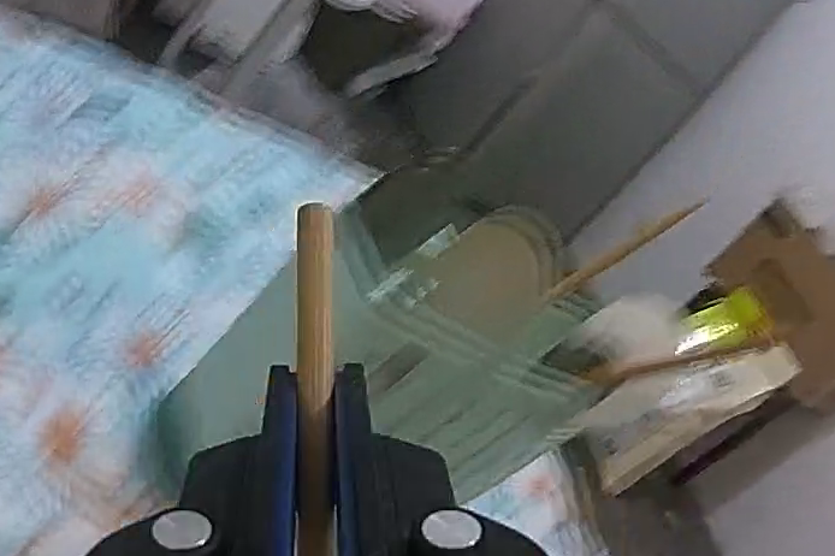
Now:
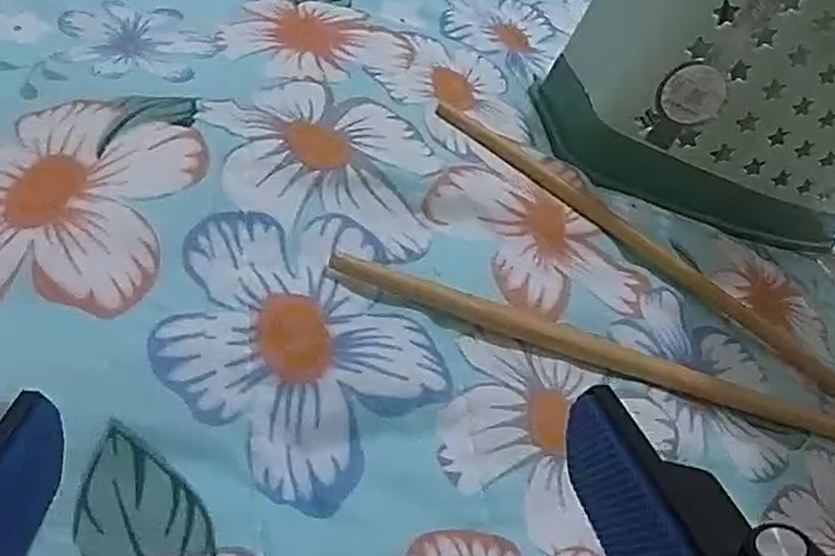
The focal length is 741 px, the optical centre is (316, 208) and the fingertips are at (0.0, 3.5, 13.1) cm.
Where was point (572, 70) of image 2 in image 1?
[192, 394]
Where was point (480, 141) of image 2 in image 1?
[74, 495]
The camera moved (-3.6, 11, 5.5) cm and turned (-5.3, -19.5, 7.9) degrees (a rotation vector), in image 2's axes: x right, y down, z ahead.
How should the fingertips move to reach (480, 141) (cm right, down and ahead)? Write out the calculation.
Same point in image 1: (74, 495)
Lens distortion: too large to triangulate
Depth ≈ 23.0 cm
Right of the camera = (x - centre x) · depth / focal length = (480 - 316) · 23.0 / 741 = 5.1 cm
Down from the camera = (y - centre y) · depth / focal length = (141 - 208) · 23.0 / 741 = -2.1 cm
From the fingertips = (right, down, depth) - fingertips = (5.1, -2.1, 23.0) - (0.0, 3.5, 13.1) = (5.1, -5.6, 9.9) cm
Would closing now pinch that exact spot? no
